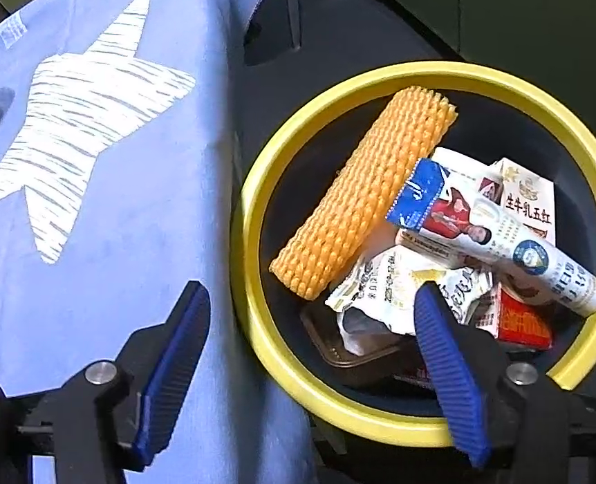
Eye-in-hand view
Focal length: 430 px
Q1. Compared with the spot at (99,52), is the spot at (543,411) farther from the camera?
A1. no

Q2. If I'm looking through this camera, how far away is the spot at (314,15)? Reply in plain English.
A2. Looks like 126.3cm.

Q3. I'd like the distance from the camera to the spot at (388,437). Reply in plain English.
A3. Estimated at 18.8cm.

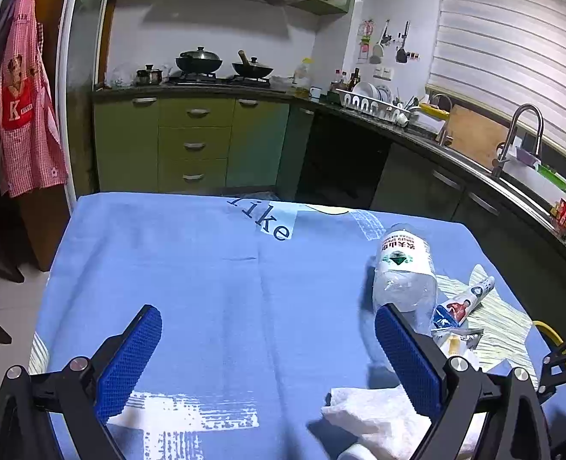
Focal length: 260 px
Q4. Compared with the spot at (105,71), is the spot at (407,186) farther from the camera?
A4. no

Q5. If I'm looking through this camera, how far away is the spot at (130,84)? Reply in plain English.
A5. Looks like 126.0cm.

Q6. I'd like the distance from the camera to the spot at (103,164). Reply in plain English.
A6. Estimated at 128.9cm.

